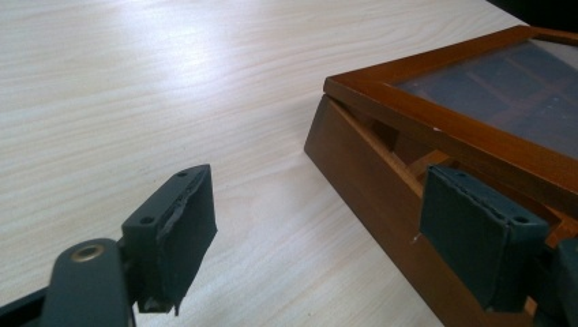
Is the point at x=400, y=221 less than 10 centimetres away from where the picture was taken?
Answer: nope
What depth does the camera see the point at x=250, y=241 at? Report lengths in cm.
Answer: Looks like 16.6 centimetres.
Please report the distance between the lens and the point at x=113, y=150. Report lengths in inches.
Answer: I'd say 7.3 inches.
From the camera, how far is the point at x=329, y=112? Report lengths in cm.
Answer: Roughly 18.1 centimetres from the viewpoint.
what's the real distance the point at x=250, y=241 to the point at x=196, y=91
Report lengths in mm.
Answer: Just about 130 millimetres.
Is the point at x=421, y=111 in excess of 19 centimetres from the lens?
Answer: nope
